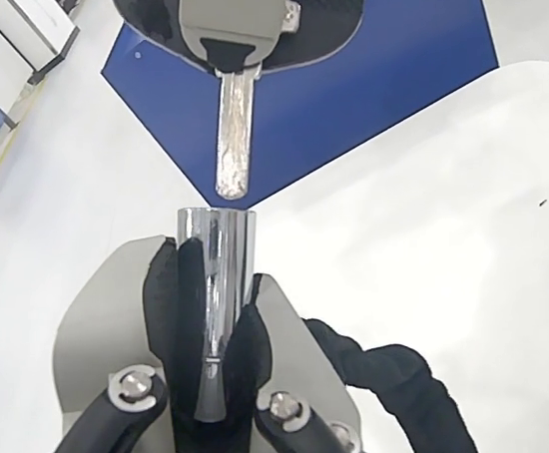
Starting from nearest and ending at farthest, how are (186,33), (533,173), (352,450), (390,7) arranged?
(352,450), (186,33), (533,173), (390,7)

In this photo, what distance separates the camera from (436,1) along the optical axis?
1.832ft

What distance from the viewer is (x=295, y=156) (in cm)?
65.0

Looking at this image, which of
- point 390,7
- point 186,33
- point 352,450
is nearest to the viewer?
point 352,450

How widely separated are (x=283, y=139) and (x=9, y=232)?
2.879 meters

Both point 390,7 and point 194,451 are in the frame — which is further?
point 390,7

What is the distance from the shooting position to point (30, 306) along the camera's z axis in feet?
6.897

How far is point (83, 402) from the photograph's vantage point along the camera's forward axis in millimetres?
82

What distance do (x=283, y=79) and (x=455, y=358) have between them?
381 millimetres

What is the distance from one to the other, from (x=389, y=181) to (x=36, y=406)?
1571 mm

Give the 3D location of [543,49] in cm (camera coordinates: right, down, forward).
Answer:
(79.1, -52.0, 154.9)

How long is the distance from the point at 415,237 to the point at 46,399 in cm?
156.9

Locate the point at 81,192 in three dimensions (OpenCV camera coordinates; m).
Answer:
(-1.122, -0.207, 2.721)

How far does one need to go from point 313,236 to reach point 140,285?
42.4 cm

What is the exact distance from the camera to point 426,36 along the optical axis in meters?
0.578

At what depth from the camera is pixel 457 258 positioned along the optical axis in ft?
1.335

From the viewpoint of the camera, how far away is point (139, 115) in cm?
61.3

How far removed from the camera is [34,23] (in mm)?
5465

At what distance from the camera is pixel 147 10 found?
4.42 inches

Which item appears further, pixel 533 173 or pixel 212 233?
pixel 533 173

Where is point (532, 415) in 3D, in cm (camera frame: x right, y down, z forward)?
(15.8, 11.5, 29.4)

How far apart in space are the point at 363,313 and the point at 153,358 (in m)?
0.345

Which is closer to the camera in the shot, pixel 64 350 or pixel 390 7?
pixel 64 350
